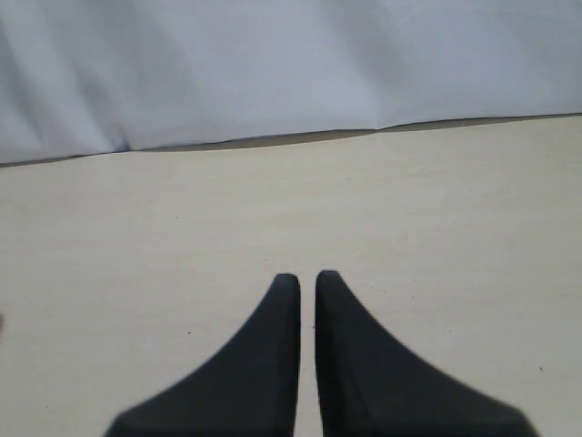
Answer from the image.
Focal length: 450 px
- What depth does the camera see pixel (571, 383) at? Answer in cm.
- 30 cm.
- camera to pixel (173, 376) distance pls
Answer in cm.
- 34 cm.
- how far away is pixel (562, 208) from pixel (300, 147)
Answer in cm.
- 35 cm.
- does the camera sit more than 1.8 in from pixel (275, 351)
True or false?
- True.
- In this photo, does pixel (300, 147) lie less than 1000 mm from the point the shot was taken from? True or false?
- True.
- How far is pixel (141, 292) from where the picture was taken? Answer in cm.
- 43 cm.
